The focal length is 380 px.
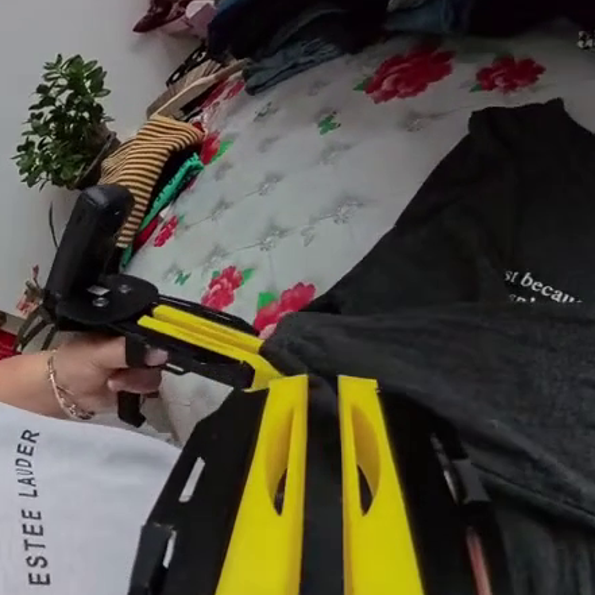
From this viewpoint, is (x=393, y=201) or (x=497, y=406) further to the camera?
(x=393, y=201)

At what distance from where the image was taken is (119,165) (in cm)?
93.3

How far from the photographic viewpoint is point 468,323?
0.278 metres

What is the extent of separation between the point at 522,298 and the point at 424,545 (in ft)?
0.876

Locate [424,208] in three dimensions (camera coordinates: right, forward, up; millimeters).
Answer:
(128, 377, 94)

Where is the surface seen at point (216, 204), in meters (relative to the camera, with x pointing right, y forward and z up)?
(-0.160, 0.753, 0.190)

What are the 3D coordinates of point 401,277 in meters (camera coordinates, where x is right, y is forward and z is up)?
(0.097, 0.352, 0.021)

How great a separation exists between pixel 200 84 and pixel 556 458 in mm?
1407

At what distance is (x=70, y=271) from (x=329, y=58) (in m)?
0.765

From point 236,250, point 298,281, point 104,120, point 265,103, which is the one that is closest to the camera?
point 298,281

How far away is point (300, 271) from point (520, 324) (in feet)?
0.933

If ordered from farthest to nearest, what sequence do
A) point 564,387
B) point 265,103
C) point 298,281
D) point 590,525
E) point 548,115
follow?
point 265,103
point 298,281
point 548,115
point 564,387
point 590,525

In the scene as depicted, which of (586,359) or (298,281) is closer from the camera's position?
(586,359)

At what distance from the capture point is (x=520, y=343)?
0.824 ft

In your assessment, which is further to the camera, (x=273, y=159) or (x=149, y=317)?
(x=273, y=159)

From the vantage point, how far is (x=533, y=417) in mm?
219

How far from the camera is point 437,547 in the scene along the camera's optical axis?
58 mm

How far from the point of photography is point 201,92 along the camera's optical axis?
123.1 cm

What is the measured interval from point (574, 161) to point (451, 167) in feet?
0.411

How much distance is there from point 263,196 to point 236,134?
0.333 m

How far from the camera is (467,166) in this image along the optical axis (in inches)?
14.41

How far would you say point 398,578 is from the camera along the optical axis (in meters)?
0.053

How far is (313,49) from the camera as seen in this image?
0.784 m
